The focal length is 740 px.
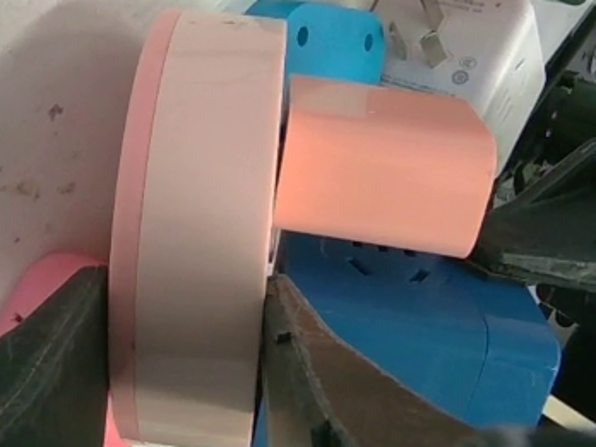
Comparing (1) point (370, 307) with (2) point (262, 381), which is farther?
(1) point (370, 307)

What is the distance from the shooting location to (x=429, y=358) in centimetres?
16.1

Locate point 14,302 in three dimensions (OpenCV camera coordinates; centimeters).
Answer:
(-7.4, 2.1, 18.6)

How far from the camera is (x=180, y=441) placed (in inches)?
5.88

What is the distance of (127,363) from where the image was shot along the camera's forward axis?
0.14 meters

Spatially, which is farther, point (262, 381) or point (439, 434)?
point (262, 381)

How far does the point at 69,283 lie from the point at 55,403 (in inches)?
1.49

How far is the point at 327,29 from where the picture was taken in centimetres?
23.2

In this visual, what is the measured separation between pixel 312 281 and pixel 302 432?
3.46 inches

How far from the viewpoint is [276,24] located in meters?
0.15

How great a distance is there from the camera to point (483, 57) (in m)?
0.26

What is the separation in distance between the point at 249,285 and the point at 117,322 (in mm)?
25

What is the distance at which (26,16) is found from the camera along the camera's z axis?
0.521ft

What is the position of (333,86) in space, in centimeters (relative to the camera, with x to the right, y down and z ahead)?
(0.7, -3.1, 16.6)

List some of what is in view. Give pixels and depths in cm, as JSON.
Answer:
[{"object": "salmon charger block", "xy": [382, 166], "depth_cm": 14.9}, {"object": "pink round socket", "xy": [201, 226], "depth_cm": 13.2}]

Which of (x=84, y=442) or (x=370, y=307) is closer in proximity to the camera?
(x=84, y=442)

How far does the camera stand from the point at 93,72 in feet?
0.60

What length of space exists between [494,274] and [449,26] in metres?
0.12
